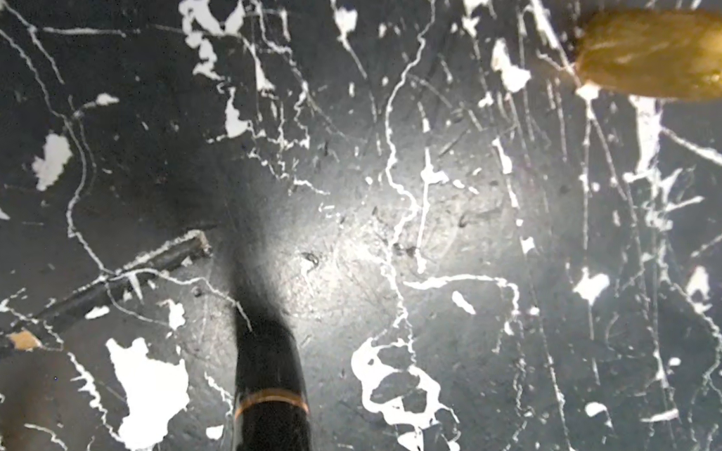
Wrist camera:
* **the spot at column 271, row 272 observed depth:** 13.5 cm
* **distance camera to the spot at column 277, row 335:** 14.0 cm
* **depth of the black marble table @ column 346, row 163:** 13.0 cm
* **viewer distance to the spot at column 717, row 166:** 16.4 cm
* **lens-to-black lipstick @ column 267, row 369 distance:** 12.7 cm
